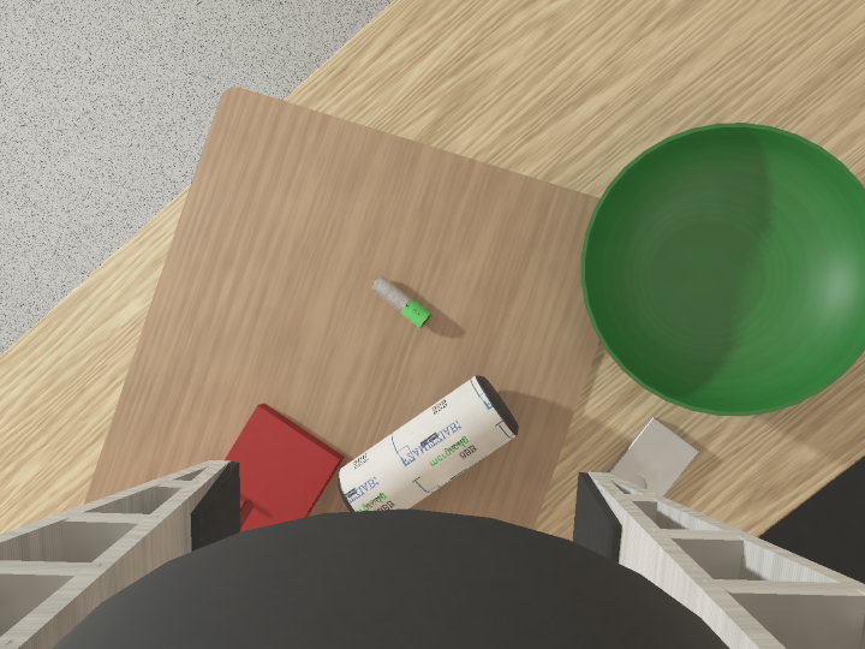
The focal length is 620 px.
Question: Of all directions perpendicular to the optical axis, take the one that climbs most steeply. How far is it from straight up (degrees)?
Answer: 83

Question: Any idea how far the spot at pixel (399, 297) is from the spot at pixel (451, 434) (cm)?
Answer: 11.6

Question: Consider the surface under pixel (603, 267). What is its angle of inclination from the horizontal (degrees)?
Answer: 46

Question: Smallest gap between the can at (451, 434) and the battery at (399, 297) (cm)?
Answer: 5.7

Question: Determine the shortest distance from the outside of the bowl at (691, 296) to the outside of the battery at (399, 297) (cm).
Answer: 12.0

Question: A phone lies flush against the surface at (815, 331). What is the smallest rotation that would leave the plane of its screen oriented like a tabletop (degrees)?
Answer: 45

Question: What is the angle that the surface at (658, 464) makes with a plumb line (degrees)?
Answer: 90

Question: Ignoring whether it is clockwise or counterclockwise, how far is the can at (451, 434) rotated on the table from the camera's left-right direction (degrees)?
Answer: 35

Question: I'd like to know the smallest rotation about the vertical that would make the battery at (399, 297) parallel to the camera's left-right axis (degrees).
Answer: 38

